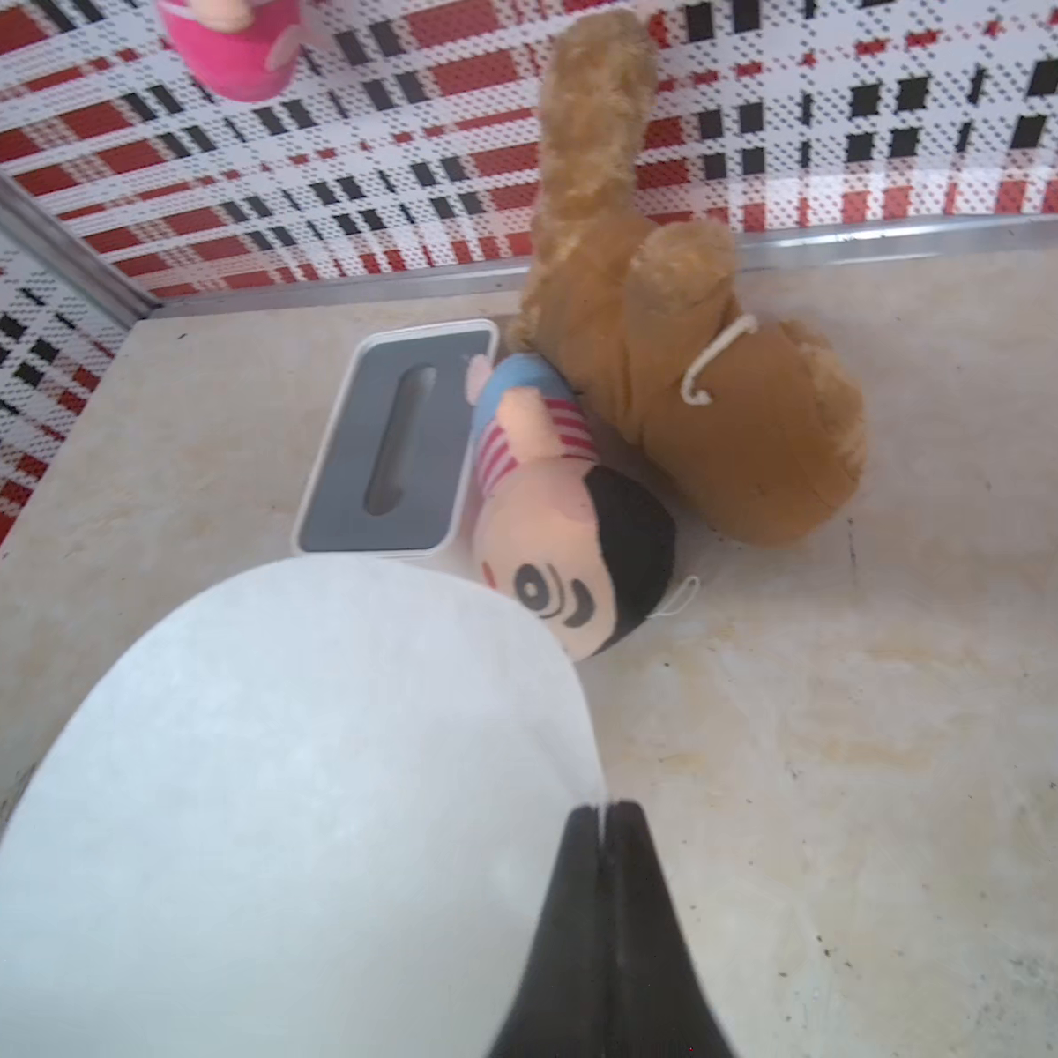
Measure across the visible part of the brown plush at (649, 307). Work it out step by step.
True size ≈ 27.3 cm
Endpoints: (539, 120), (788, 542)
Size in pixels = √((788 - 539)² + (542 - 120)²) = 490 px
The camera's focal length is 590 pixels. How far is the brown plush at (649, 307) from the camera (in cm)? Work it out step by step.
Distance from the camera = focal length · true size / size in pixels = 590 · 27.3 / 490 = 32.9 cm
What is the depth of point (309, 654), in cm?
10.5
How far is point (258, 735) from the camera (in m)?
0.105
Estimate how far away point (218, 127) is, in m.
0.522
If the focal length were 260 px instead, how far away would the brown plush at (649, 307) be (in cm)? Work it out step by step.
Distance from the camera = focal length · true size / size in pixels = 260 · 27.3 / 490 = 14.5 cm
